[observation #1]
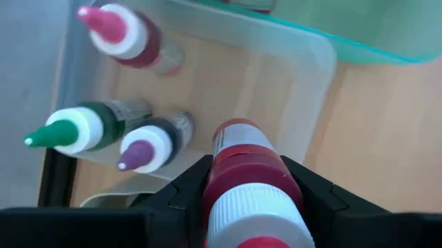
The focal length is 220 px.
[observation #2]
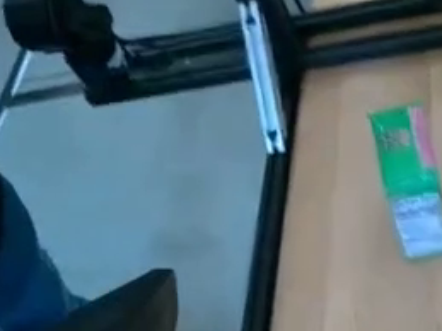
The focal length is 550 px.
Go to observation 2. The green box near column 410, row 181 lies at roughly 358 mm from the camera.
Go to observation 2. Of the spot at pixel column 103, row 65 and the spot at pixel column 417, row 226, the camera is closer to the spot at pixel column 417, row 226.
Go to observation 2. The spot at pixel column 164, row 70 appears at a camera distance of 720 mm.
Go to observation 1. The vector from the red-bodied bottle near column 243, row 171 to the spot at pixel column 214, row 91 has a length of 156 mm.
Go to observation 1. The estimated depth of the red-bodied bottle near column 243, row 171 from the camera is 72 mm.
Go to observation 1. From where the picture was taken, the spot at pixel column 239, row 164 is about 73 mm away.
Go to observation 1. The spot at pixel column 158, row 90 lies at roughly 220 mm from the camera.
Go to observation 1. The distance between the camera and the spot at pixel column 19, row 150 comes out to 236 mm.
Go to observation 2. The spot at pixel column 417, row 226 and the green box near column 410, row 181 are 56 mm apart.
